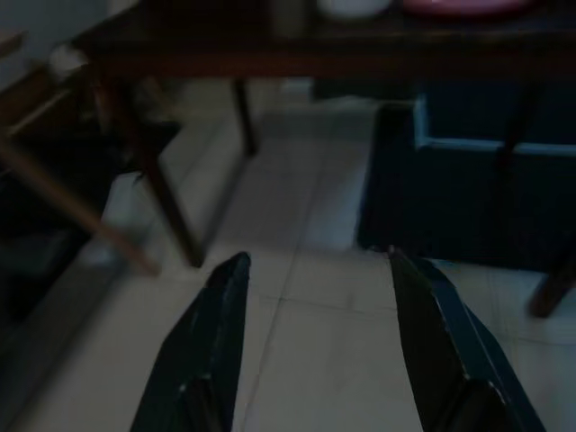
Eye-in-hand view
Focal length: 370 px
- In three-dimensional space, how far apart are the spot at column 487, row 392 and the spot at column 236, row 243?
- Close to 106 cm.
- Say the depth of the spot at column 487, row 392.
- Maybe 6 cm.
- Which one is deeper in the image, the spot at column 317, row 232 or the spot at column 534, row 351?
- My answer is the spot at column 317, row 232.
- What's the camera's distance to the spot at column 334, row 281?
- It's 97 cm away.
- At what distance from the camera does the spot at column 409, row 299 appear?
- The camera is 10 cm from the spot at column 409, row 299.
- I want to know how far the spot at column 121, row 247 is from the camera.
- Roughly 95 cm from the viewpoint.
- i need the depth for the spot at column 236, row 243
- Approximately 111 cm.
